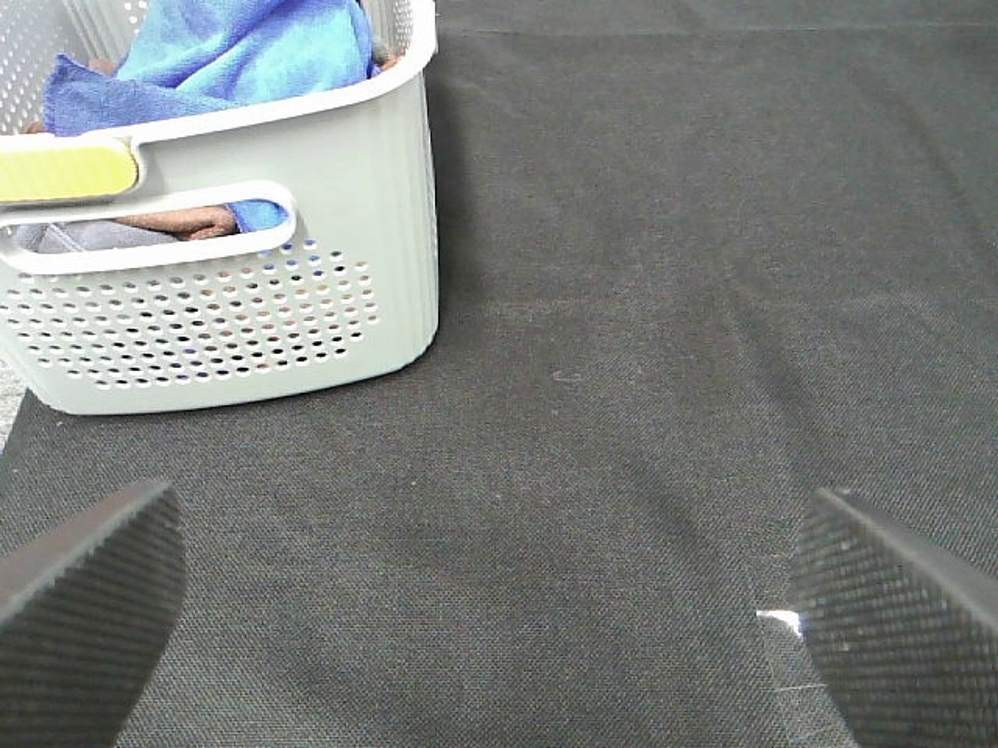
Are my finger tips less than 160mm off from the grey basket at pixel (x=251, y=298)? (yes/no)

no

